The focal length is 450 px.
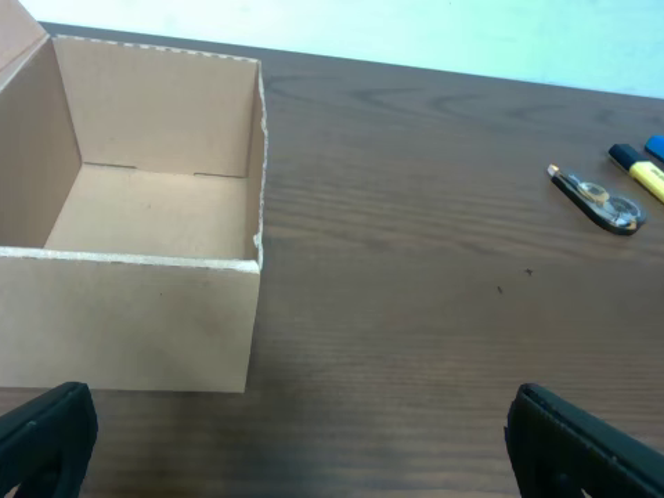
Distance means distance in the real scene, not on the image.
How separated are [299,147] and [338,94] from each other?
0.128 m

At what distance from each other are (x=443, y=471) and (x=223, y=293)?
0.491 feet

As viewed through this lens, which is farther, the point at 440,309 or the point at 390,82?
the point at 390,82

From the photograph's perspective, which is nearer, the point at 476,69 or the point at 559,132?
the point at 559,132

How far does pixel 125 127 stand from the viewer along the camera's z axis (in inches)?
12.54

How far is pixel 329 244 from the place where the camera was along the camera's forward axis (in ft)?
1.093

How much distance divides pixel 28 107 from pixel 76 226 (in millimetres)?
83

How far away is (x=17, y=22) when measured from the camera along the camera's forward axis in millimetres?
262

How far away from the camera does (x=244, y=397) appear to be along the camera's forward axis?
0.776ft

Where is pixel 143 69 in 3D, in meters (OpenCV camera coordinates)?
(-0.126, -0.120, 0.291)

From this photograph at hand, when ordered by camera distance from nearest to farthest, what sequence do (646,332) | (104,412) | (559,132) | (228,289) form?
(228,289) < (104,412) < (646,332) < (559,132)

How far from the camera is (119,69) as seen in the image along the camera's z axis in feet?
0.947

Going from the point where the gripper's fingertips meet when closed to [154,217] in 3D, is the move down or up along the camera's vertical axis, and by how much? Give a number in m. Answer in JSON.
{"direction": "up", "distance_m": 0.056}

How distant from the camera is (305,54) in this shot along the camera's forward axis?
0.573 meters

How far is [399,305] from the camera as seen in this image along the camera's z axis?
306mm

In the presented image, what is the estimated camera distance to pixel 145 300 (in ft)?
0.572

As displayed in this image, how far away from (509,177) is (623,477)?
0.422m

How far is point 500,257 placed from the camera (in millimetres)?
363

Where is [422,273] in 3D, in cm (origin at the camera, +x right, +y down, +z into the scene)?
(6.5, 1.8, 33.2)

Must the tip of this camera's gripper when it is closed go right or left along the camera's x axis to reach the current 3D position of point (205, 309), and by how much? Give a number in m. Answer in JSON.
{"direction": "left", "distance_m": 0.044}

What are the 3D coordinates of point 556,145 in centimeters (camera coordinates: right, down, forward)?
(25.2, -11.6, 52.4)

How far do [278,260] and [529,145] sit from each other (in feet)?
1.131

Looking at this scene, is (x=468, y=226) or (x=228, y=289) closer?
(x=228, y=289)

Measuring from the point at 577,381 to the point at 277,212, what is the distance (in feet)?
0.763

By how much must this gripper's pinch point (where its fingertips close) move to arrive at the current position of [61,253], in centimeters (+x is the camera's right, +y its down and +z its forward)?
(-8.9, -3.2, 5.9)

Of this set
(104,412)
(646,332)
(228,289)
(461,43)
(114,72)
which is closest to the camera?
(228,289)

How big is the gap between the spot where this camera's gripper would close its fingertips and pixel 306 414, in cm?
15.3
